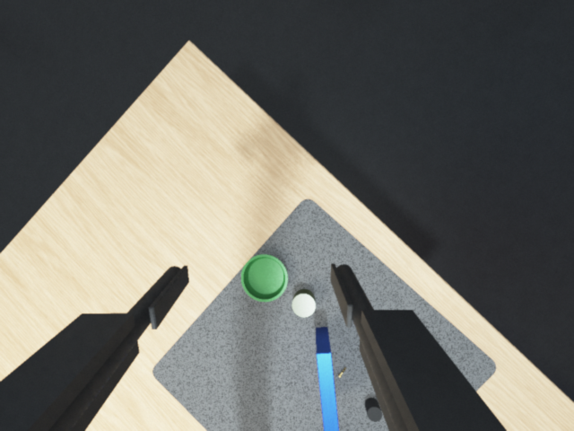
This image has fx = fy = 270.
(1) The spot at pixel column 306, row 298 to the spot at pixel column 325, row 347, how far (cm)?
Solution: around 7.4 centimeters
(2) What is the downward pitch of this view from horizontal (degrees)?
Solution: around 85 degrees
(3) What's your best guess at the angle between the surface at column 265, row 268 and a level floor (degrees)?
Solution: around 0 degrees
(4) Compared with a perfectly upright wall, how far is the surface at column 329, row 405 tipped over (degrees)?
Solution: around 90 degrees
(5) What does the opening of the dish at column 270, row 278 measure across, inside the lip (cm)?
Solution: around 6.8 centimeters
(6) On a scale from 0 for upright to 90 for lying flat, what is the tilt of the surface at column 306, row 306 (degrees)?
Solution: around 90 degrees
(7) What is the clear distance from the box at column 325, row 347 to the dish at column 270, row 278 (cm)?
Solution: around 7.9 centimeters
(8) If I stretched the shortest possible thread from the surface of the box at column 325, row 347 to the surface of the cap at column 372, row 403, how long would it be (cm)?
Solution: around 4.8 centimeters
